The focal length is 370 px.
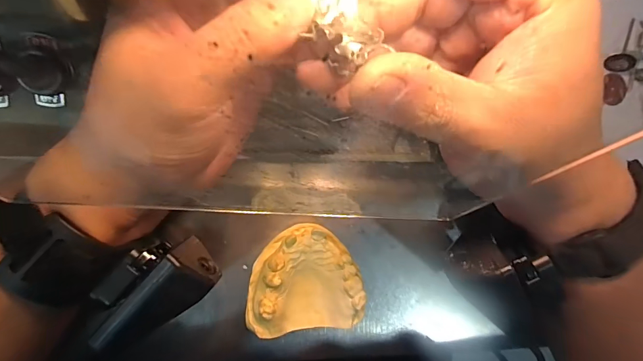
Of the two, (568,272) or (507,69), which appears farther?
(568,272)

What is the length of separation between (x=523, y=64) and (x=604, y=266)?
4.54 inches

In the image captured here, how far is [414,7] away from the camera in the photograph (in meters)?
0.141

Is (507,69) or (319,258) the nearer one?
(507,69)

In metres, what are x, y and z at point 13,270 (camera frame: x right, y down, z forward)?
(-0.128, 0.037, 0.154)

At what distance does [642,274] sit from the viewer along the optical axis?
177 mm

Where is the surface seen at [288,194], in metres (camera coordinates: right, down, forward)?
(-0.022, 0.009, 0.244)

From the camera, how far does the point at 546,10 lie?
0.124 meters

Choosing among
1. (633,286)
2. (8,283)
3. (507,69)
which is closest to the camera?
(507,69)

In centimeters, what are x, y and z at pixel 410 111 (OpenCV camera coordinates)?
(2.8, -2.1, 11.5)

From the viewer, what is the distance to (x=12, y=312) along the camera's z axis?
0.161m

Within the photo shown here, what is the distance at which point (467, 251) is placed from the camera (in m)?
0.190

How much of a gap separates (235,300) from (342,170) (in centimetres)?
11.3

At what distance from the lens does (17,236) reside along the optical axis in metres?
0.155

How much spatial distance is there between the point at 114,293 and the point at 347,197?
147 mm

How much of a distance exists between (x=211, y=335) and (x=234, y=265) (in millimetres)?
47

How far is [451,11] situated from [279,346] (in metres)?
0.223

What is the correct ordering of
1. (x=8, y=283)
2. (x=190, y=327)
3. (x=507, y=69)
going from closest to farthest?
(x=507, y=69), (x=8, y=283), (x=190, y=327)

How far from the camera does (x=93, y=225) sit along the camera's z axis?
0.162m

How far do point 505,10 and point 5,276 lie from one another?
0.723 feet

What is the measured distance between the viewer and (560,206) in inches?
6.36

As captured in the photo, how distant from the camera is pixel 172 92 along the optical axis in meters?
0.129
